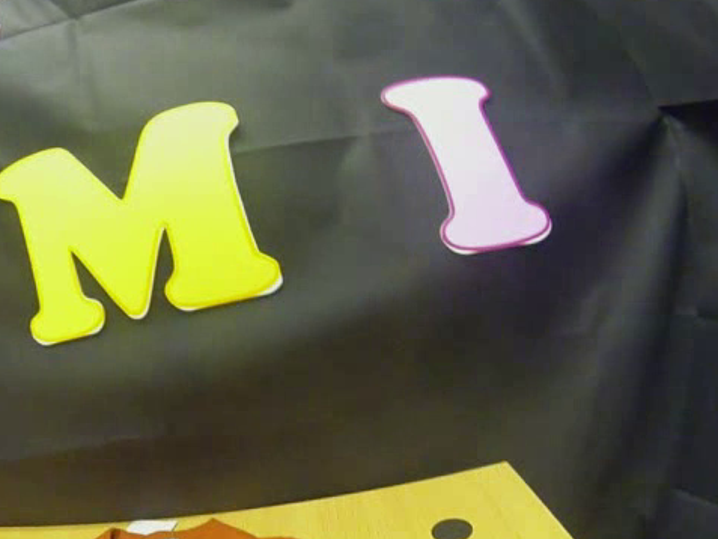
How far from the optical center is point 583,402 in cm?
74.2

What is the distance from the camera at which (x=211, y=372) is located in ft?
2.004

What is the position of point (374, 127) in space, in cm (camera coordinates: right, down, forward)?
(3.4, -23.4, 68.1)

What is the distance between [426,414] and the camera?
0.691 metres

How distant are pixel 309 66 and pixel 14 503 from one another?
0.934 m

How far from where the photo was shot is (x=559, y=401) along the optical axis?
0.735m

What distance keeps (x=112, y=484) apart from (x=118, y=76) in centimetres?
72.2

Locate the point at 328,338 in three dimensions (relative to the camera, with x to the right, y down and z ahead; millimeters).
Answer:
(-40, 104, 646)

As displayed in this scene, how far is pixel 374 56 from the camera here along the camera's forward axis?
69.5cm

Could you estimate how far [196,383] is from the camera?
607 millimetres

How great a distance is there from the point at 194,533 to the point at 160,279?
420 mm

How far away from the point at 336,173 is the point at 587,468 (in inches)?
27.55

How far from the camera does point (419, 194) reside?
0.683 meters

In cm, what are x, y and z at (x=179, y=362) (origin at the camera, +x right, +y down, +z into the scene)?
(-23.7, 13.7, 60.2)

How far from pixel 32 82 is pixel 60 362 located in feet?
1.687

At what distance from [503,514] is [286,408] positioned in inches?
14.03

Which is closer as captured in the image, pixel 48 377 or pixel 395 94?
pixel 48 377

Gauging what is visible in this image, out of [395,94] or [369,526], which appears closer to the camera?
[369,526]

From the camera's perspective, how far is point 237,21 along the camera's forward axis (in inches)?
26.15

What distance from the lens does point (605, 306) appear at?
0.744 metres
